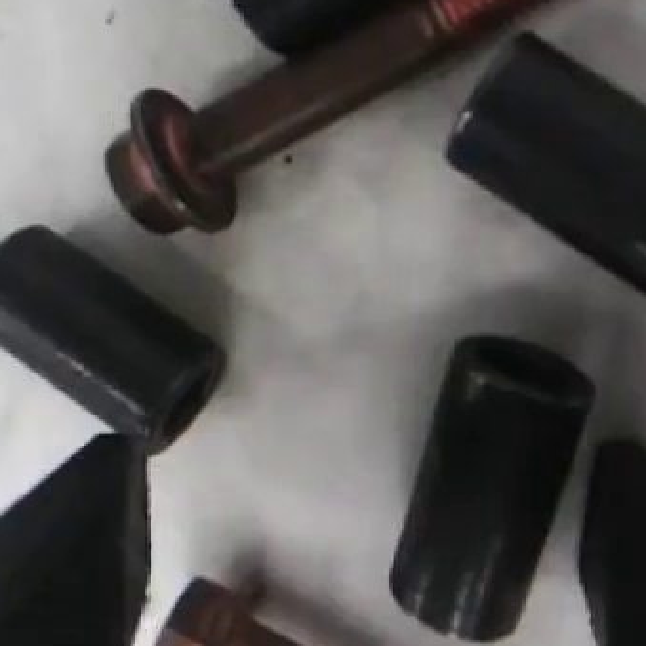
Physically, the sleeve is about 4 cm in length.
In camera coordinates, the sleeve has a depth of 11 cm.
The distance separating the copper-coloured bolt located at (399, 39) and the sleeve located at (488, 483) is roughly 5 cm.
